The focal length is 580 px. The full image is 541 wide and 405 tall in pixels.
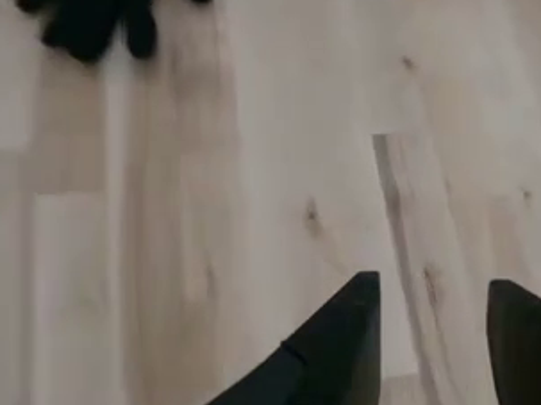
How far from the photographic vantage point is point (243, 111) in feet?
1.367

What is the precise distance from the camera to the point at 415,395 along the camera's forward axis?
1.121 feet

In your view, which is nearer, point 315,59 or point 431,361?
point 431,361

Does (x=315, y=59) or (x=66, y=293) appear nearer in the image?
(x=66, y=293)

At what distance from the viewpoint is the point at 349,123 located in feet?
1.346

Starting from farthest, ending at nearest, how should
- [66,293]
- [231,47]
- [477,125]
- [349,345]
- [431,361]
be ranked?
[231,47]
[477,125]
[66,293]
[431,361]
[349,345]

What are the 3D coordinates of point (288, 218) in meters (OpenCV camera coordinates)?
(0.013, 0.011, 0.387)

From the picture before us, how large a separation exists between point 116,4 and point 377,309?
395 mm

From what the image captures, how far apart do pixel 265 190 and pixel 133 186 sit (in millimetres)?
84

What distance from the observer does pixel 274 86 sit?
423mm

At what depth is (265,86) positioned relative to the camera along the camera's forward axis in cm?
42.3

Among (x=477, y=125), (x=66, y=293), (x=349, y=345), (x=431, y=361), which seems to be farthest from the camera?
(x=477, y=125)

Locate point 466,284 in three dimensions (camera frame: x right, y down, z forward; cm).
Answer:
(12.8, 5.4, 36.4)

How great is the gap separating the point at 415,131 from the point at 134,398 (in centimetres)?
24.9

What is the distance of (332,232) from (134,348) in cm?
13.8

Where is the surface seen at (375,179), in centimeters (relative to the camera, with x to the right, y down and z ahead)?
(7.3, -1.6, 39.4)

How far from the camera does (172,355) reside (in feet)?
1.177

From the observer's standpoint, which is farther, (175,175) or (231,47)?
(231,47)

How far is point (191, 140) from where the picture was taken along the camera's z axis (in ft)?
1.345

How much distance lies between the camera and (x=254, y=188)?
1.296 ft

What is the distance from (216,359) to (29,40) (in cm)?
26.1

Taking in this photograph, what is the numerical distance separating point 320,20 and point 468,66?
11.9 cm

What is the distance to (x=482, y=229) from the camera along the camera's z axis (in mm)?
378
